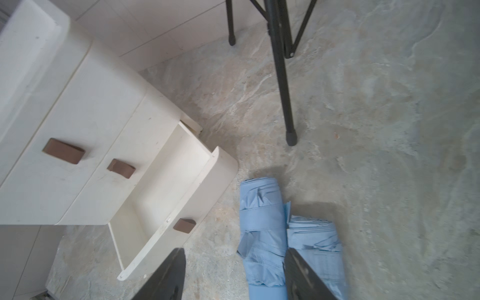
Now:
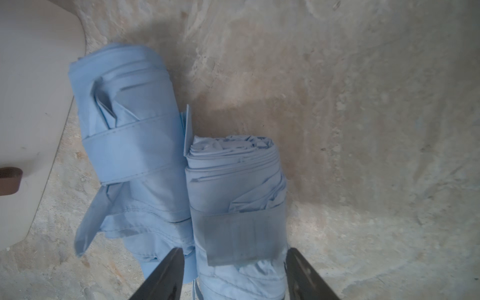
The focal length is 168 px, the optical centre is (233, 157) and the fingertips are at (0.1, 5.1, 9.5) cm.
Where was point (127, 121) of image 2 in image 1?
[267, 204]
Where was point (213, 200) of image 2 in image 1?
[305, 243]
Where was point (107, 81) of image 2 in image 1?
[261, 189]
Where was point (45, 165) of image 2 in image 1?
[198, 222]
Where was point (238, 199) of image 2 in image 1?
[317, 244]
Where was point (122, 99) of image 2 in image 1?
[267, 196]
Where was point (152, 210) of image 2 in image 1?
[268, 249]
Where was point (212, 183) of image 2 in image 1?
[304, 234]
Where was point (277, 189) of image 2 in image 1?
[336, 243]
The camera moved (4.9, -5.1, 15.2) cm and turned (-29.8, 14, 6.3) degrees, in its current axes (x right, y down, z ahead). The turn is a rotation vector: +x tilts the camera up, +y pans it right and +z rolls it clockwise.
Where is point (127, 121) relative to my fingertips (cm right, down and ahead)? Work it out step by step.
In image 1: (267, 204)
Lens distortion: small
Corrected for the turn = (267, 204) rotated by (29.8, -14, -6.3) degrees = (225, 113)
Parallax in x = 225 - 127 = 98 px
Pixels from centre = 225 - 233 = -8 px
Depth = (focal length * move right - pixels from centre * move ahead) / parallax = (168 * 4.9 - (-8) * 15.2) / 98 = (823.2 - (-121.6)) / 98 = 944.8 / 98 = 9.6 cm
Right of the camera ~ -6.0 cm
Down from the camera ~ -1.9 cm
Offset = (right, down, depth) - fingertips = (-6.0, -1.9, 9.6) - (0.1, 5.1, 9.5) = (-6.1, -7.0, 0.1) cm
Would the fingertips close on that exact spot? no
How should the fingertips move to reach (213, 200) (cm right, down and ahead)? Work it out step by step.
In image 1: (305, 243)
Lens distortion: small, but non-square pixels can throw off triangulation
Estimated depth ~ 9.6 cm
Right of the camera ~ -1.1 cm
Down from the camera ~ 2.3 cm
Offset = (right, down, depth) - fingertips = (-1.1, 2.3, 9.6) - (0.1, 5.1, 9.5) = (-1.2, -2.8, 0.1) cm
Would the fingertips close on that exact spot? no
